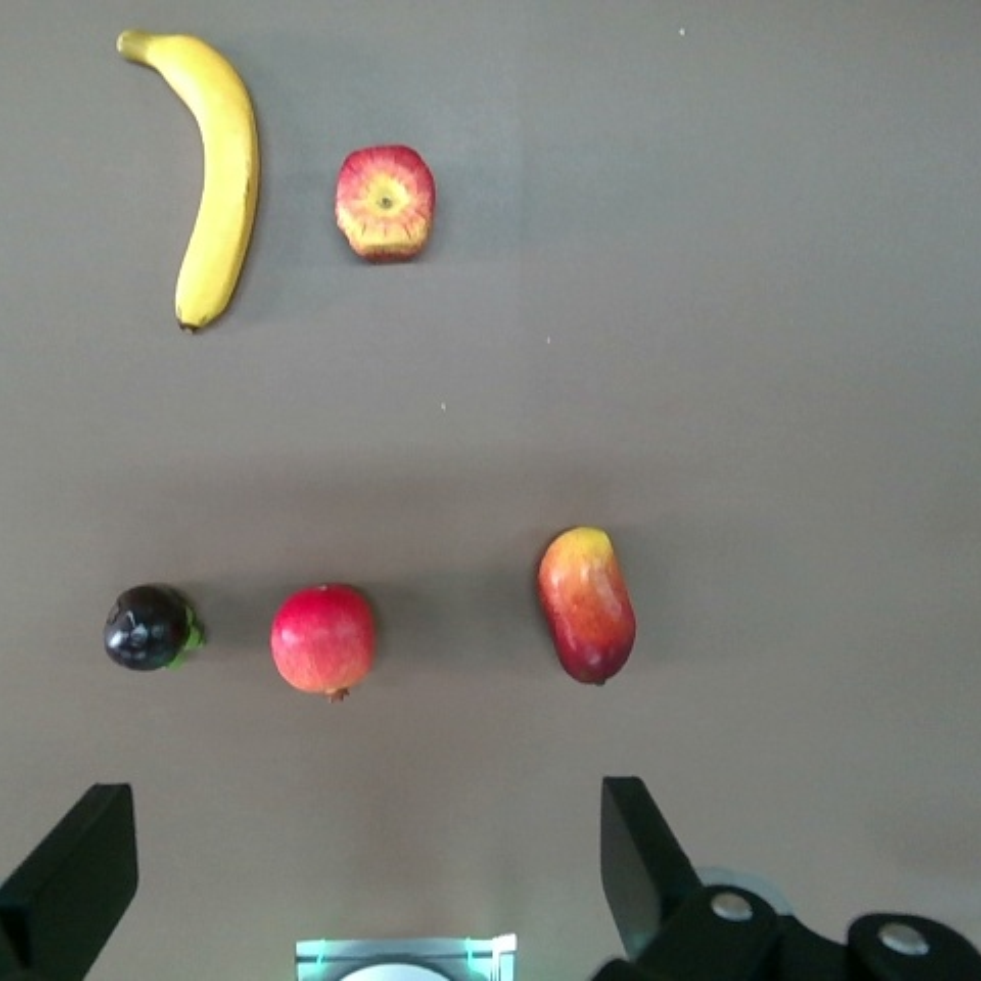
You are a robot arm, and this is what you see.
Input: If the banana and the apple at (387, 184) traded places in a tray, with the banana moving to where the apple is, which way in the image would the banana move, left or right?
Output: Right.
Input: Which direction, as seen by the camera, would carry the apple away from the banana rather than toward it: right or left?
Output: Right.
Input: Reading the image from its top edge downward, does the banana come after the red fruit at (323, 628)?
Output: No.
